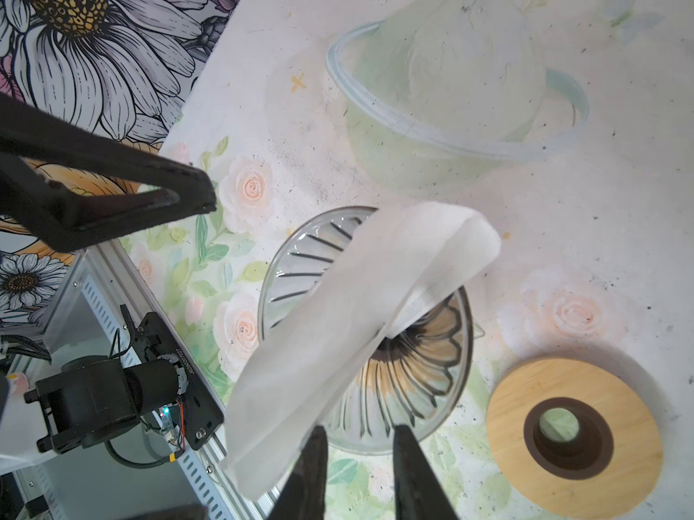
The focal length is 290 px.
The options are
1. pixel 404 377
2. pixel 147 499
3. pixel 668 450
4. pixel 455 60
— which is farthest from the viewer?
pixel 147 499

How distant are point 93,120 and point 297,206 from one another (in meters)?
0.339

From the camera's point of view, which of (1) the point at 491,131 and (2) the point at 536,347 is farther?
(1) the point at 491,131

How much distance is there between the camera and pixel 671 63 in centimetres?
22.8

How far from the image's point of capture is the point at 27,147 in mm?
91

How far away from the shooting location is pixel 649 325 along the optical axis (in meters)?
0.223

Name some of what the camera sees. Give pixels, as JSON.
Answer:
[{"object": "white paper filter", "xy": [358, 315]}]

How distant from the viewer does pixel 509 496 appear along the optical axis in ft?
0.846

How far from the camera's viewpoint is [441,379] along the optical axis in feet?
0.419

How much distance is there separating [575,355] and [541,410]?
0.056 m

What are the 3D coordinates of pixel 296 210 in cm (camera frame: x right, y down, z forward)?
(-6.1, -5.5, 36.7)

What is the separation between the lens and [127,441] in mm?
479

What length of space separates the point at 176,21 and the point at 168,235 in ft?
0.929

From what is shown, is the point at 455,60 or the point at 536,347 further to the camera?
the point at 455,60

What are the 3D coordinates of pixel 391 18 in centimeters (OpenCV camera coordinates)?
(4.9, -24.4, 32.7)

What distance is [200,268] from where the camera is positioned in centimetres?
42.9

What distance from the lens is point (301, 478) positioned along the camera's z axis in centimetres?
6.9

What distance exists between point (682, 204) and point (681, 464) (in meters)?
0.193
